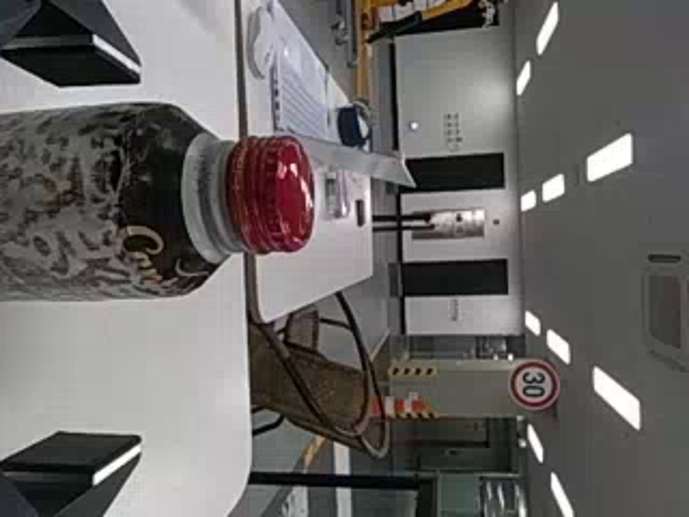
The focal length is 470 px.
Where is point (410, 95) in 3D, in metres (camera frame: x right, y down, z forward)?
(1.102, -2.713, 7.722)

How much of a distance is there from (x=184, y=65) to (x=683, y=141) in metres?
3.65

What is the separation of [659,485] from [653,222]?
2001 millimetres

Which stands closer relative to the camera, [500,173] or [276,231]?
[276,231]

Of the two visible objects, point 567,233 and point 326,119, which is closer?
point 326,119

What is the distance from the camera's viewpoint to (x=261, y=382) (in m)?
1.24

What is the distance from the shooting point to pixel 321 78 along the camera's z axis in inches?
45.89

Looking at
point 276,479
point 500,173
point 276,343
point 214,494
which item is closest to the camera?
point 214,494

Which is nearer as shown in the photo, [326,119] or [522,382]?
[326,119]

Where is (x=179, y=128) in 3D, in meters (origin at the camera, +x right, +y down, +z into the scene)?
(-0.051, -0.041, 0.148)

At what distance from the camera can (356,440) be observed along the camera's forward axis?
1.56 m

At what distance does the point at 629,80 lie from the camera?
3.72 m

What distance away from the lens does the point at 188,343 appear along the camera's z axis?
0.34 metres

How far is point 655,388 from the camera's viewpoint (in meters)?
3.44

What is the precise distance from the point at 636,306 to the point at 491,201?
421.2 centimetres

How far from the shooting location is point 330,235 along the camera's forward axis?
1.21 meters

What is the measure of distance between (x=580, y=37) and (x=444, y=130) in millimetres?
2973

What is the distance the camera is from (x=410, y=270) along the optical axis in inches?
319.35

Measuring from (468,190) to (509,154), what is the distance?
87.5 centimetres

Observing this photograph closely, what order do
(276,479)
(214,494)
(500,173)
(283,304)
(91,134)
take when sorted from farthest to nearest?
(500,173) → (276,479) → (283,304) → (214,494) → (91,134)

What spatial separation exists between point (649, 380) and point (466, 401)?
182.6cm

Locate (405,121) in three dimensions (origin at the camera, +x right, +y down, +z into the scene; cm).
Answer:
(103.5, -229.1, 776.9)

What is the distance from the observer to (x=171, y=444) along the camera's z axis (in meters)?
0.31
